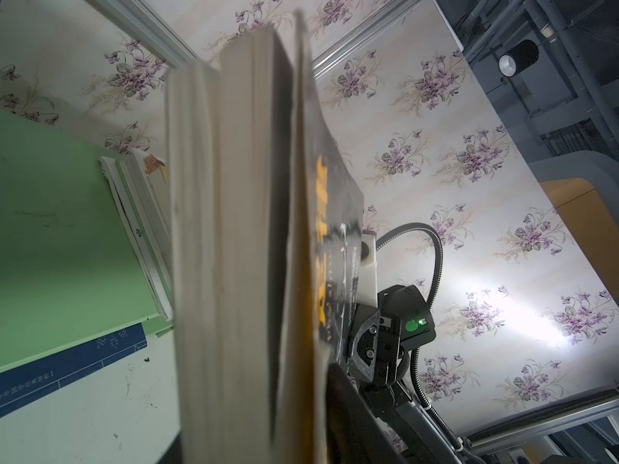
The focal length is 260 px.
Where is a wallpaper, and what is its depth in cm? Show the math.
Pixel: (536, 339)
Opposite edges: (345, 60), (553, 400)
Apparent span = √((553 - 345)² + (400 - 60)²) = 399 px
True span ≈ 100.2 cm
Depth = focal length × true span / apparent span = 260 × 100.2 / 399 = 65.3 cm
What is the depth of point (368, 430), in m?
0.064
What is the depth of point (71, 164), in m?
0.256
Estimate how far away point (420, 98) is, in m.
0.692
